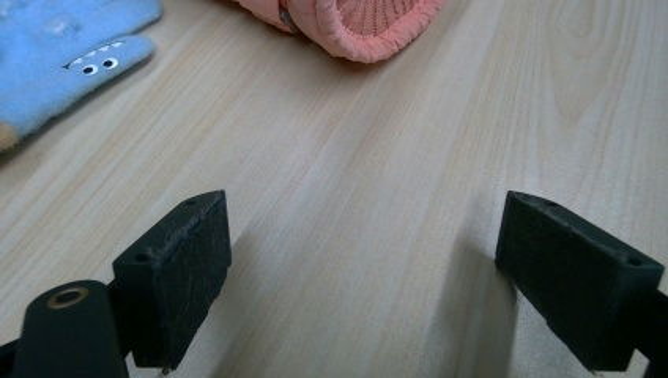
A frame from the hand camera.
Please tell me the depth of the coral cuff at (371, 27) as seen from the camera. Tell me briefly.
About 12.2 cm from the camera.

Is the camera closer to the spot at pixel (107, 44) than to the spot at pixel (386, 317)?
No.

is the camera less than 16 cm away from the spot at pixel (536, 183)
Yes.

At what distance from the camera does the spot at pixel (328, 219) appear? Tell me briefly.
About 10.8 cm.

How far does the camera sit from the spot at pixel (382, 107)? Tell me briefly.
I'd estimate 12.9 cm.

